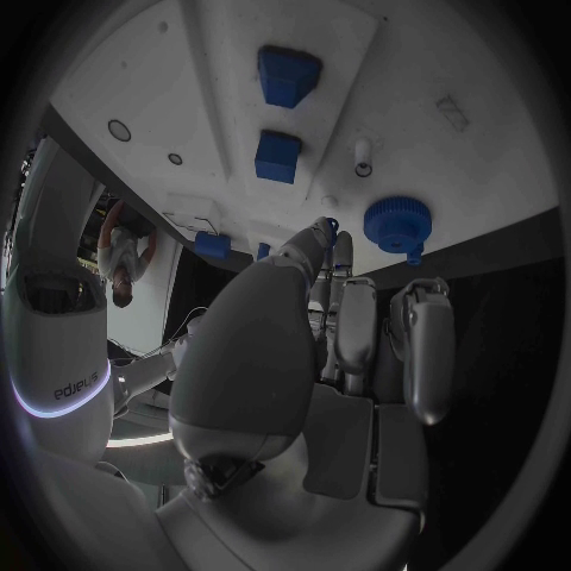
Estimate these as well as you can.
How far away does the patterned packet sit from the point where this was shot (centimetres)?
I don't see a patterned packet.
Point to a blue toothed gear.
[397, 223]
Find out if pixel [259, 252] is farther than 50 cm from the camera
Nope
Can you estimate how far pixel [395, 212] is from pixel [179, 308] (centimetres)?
About 191.7 cm
